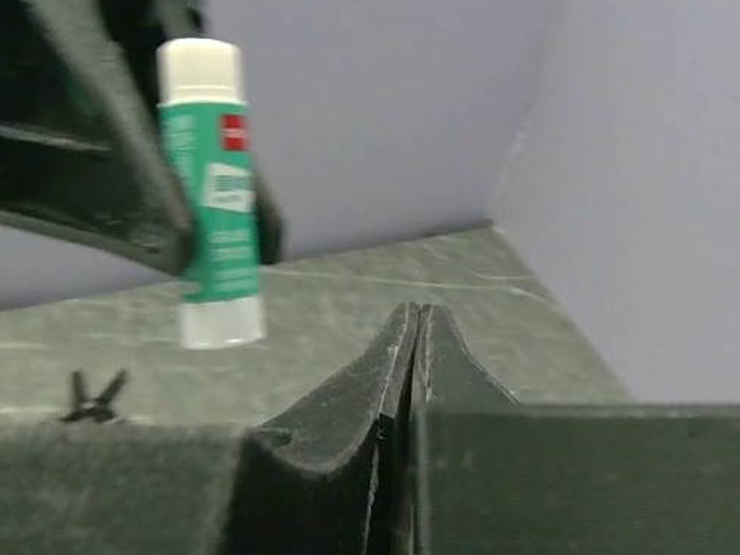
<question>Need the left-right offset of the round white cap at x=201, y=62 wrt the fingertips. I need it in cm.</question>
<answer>Left 5.4 cm</answer>
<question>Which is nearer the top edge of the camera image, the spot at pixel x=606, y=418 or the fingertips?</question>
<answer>The fingertips</answer>
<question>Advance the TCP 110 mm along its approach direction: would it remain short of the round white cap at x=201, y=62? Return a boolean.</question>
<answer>False</answer>
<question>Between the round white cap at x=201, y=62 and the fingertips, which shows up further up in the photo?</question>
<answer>The round white cap at x=201, y=62</answer>
